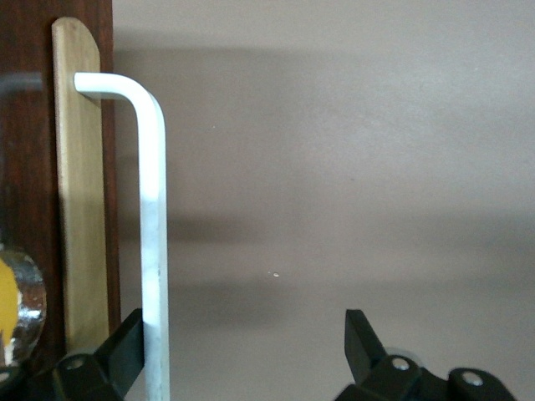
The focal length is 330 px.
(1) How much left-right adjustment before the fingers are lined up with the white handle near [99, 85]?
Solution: Left 59 millimetres.
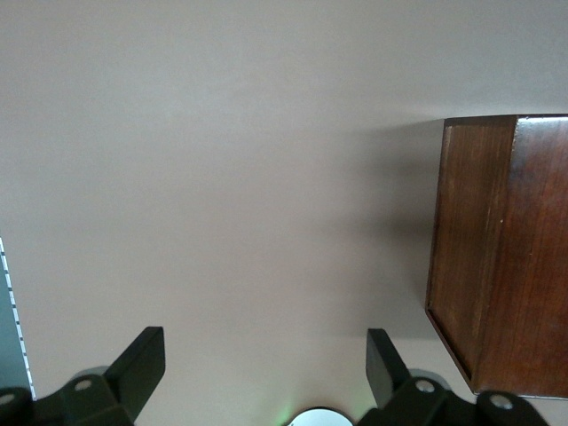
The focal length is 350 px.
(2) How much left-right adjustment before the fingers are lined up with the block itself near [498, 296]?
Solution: Right 259 millimetres.
